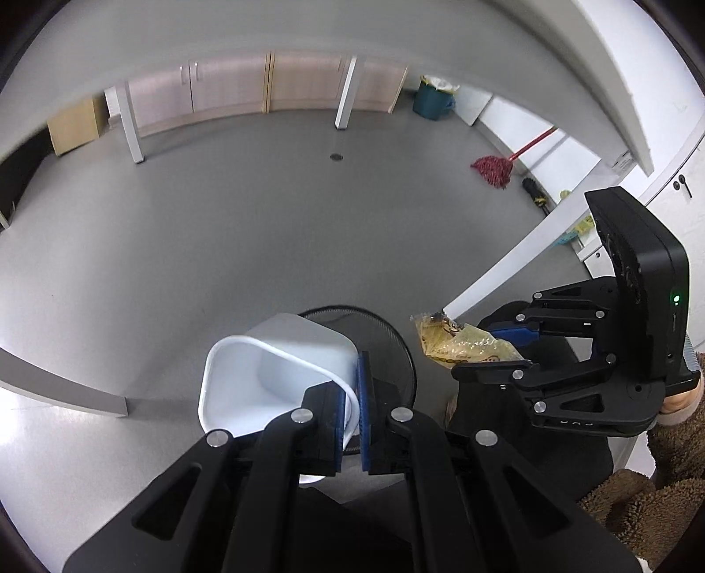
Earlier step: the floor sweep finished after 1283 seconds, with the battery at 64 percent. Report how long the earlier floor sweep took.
The earlier floor sweep took 1283 seconds.

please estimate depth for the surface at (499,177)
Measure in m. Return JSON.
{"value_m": 1.344}

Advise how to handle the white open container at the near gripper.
Grip it firmly by its rim and keep it steady so it doesn't tip or slip.

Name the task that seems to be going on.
Clearing up rubbish

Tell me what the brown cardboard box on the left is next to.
The brown cardboard box is on the floor next to the pale cabinets.

